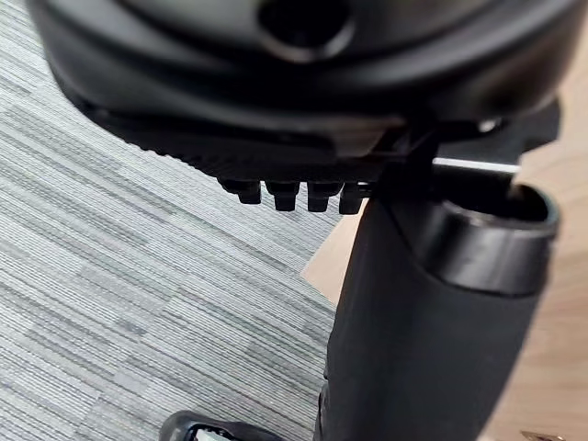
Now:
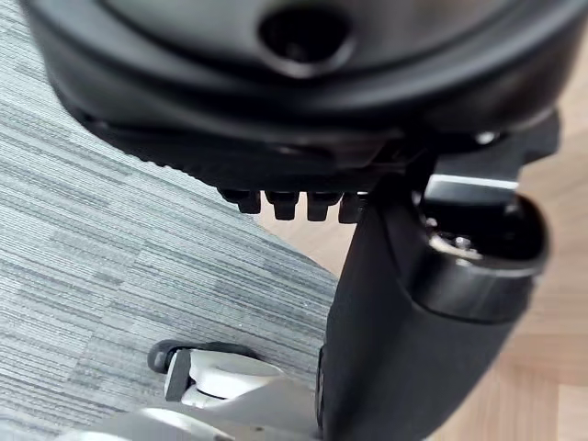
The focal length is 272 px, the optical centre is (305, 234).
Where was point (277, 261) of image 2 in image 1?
[319, 324]
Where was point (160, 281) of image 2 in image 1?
[187, 336]
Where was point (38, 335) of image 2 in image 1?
[38, 389]
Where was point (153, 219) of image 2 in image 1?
[191, 263]
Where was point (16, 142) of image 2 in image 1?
[63, 169]
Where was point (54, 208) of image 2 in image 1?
[88, 241]
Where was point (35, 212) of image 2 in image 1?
[67, 243]
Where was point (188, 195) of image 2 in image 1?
[231, 240]
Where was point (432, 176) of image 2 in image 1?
moved
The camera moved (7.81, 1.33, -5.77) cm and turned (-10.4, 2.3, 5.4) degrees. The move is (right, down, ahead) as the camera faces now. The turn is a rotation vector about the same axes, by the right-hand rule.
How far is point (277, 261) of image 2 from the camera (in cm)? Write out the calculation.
Same point in image 1: (319, 324)
Lens distortion: small
Without the rotation = (319, 324) rotated by (10.4, -2.3, -5.4) degrees = (313, 271)
Parallax in x = 313 − 277 = 36 px
Pixels from centre = 313 − 305 = 8 px
Depth = (focal length × move right − pixels from centre × move ahead) / parallax = (272 × 7.81 − 8 × (-5.77)) / 36 = (2124.32 − (-46.16)) / 36 = 2170.48 / 36 = 60.3 cm
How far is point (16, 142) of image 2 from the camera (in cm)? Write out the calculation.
Same point in image 1: (63, 169)
Lens distortion: small
Without the rotation = (63, 169) rotated by (10.4, -2.3, -5.4) degrees = (20, 137)
Parallax in y = 137 − 142 = -5 px, too small to triangulate
Estimated depth ≈ 50.8 cm
